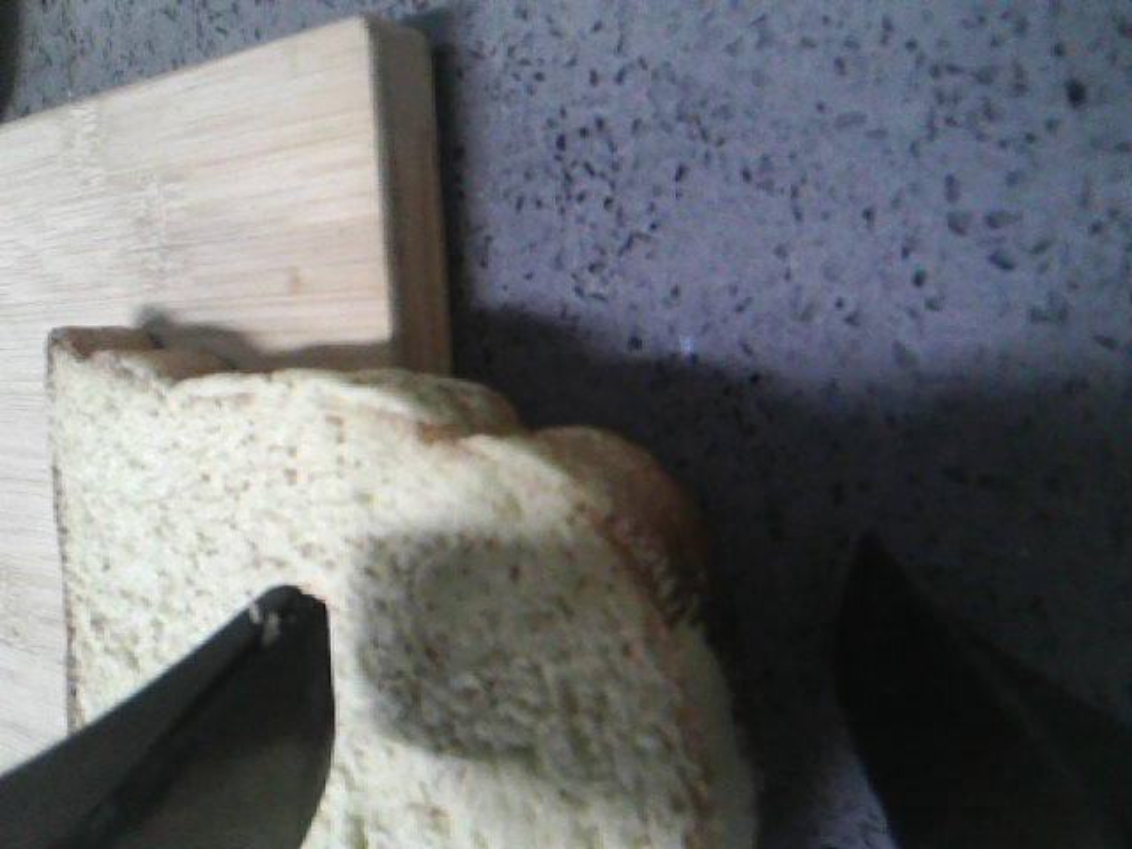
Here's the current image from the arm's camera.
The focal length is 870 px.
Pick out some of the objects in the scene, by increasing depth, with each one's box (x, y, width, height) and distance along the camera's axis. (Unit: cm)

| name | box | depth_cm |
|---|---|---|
| bread slice | [48, 329, 705, 520] | 12.2 |
| wooden cutting board | [0, 19, 449, 750] | 16.1 |

